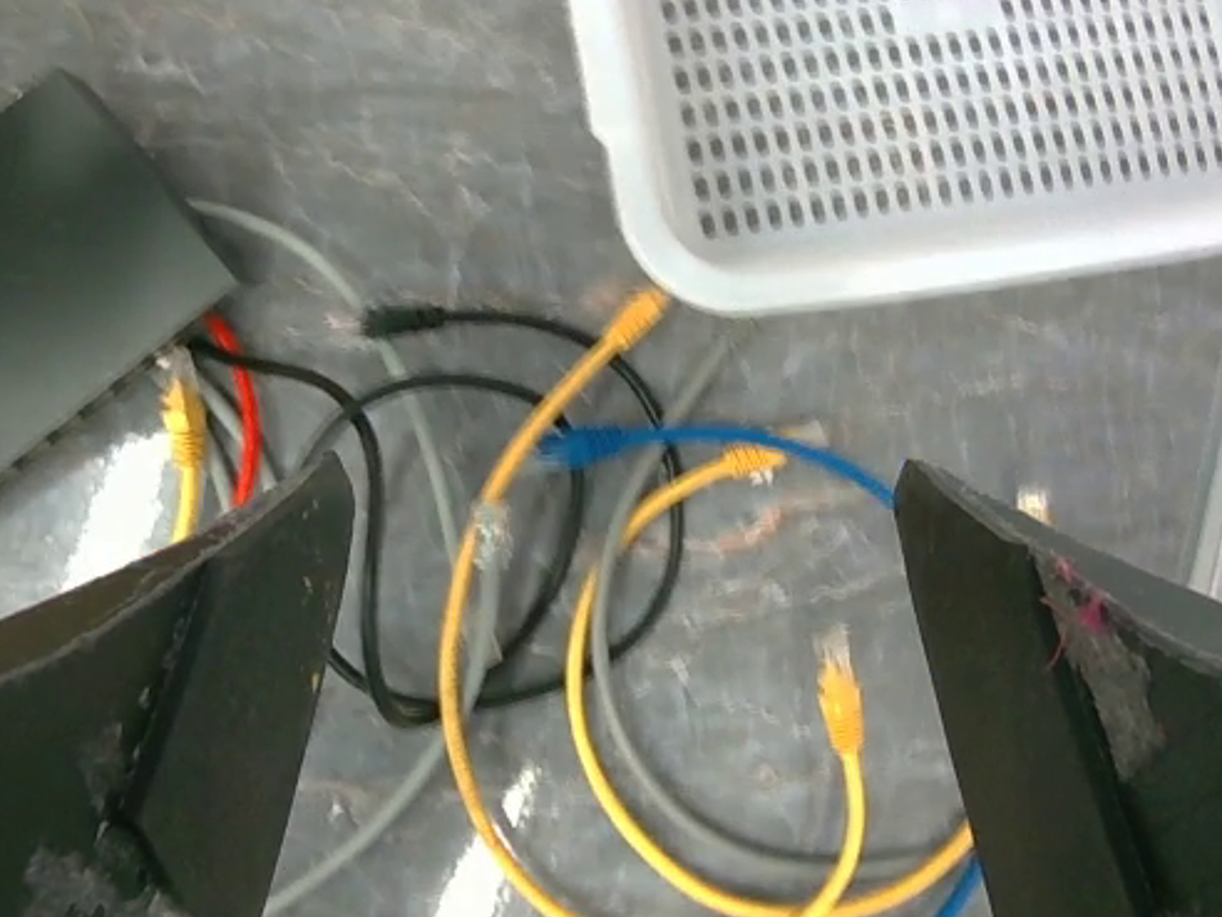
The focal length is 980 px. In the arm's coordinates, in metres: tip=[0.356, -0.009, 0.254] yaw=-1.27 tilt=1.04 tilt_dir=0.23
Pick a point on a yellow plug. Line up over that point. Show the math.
Yellow plug: pixel (835, 679)
Spot straight below the gripper: (560, 511)
Gap right in the image: about 0.110 m
Gap up in the image: about -0.068 m
Image right, in the arm's axes = (cos(yaw), sin(yaw)) = (cos(-1.27), sin(-1.27)) = (0.296, -0.955)
Image up, in the arm's axes = (-sin(yaw), cos(yaw)) = (0.955, 0.296)
Move = gap right * image right + gap up * image up = 0.110 * (0.296, -0.955) + (-0.068) * (0.955, 0.296) = (-0.032, -0.125) m
Target = tip + move = (0.356, -0.009) + (-0.032, -0.125) = (0.324, -0.134) m
Length of the move = sqrt((-0.032)^2 + (-0.125)^2) = 0.129 m
Lined up before the move (within 0.02 m)? 0.129 >= 0.02, so no
